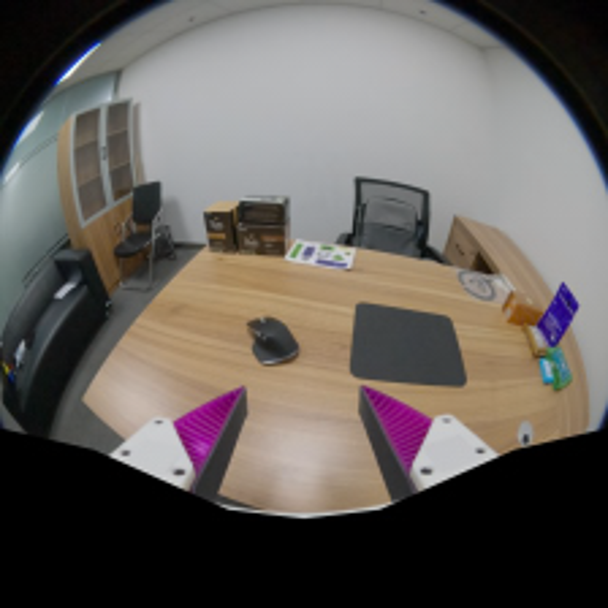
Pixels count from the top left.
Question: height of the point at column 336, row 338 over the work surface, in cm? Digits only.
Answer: 0.0

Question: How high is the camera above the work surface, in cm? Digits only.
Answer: 36.5

